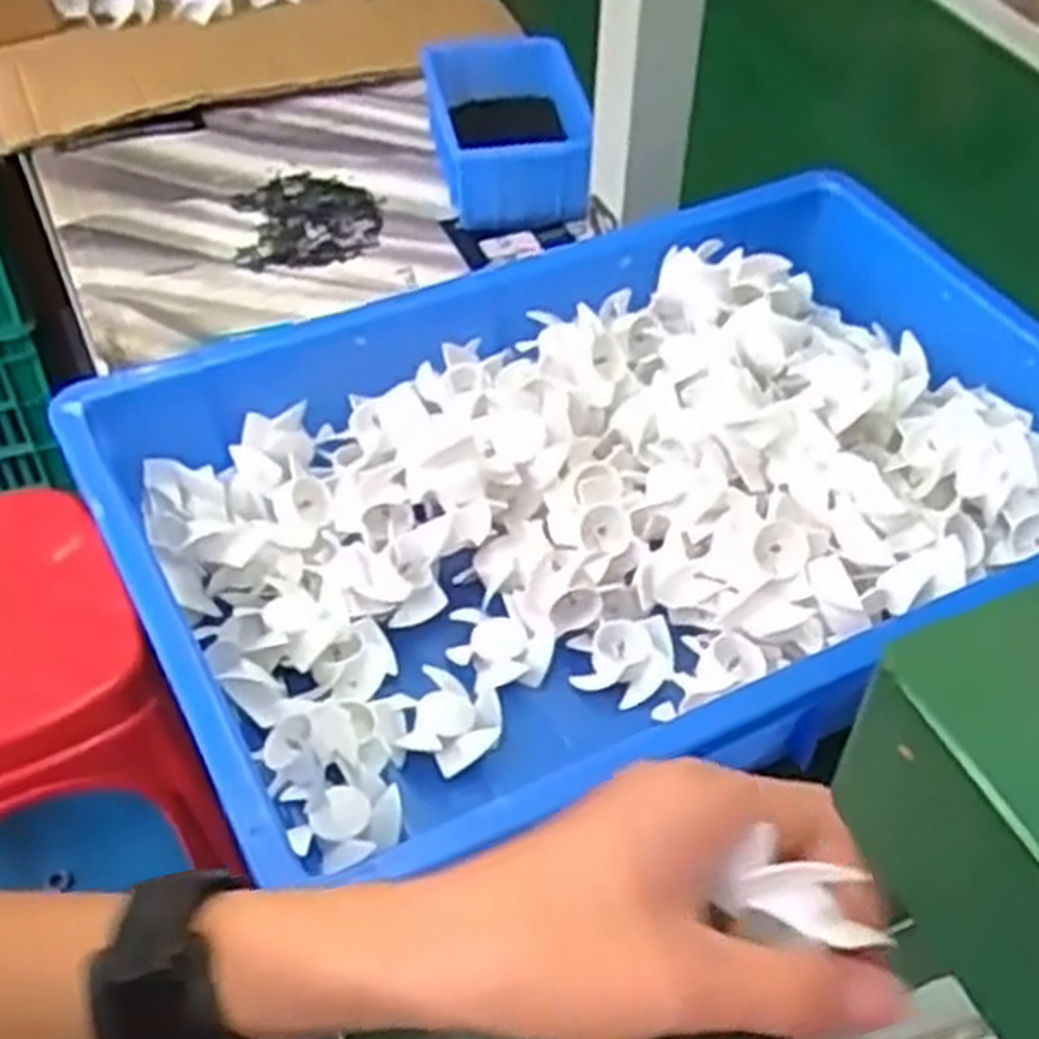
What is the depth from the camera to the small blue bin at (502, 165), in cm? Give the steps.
Edges: (507, 37), (506, 233)
Actual size across the view ≈ 12.8 cm
Size in pixels = √((507 - 506)² + (233 - 37)²) = 196 px
Focal length ≈ 1180 px
Depth = focal length · actual size / size in pixels = 1180 · 12.8 / 196 = 77.1 cm
